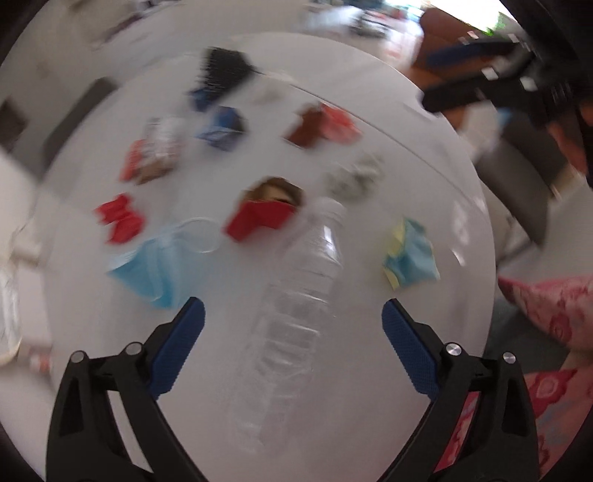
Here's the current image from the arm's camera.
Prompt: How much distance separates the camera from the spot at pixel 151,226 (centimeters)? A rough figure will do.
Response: About 27 centimeters from the camera.

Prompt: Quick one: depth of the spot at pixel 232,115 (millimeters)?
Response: Somewhere near 266 millimeters.

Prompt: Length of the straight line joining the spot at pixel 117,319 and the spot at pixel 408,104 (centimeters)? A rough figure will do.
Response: Best guess: 56 centimeters.

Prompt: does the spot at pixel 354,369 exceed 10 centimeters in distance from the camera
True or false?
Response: true

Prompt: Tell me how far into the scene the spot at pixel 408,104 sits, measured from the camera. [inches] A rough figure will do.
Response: It's roughly 12 inches from the lens.

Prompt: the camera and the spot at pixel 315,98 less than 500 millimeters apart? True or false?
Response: true

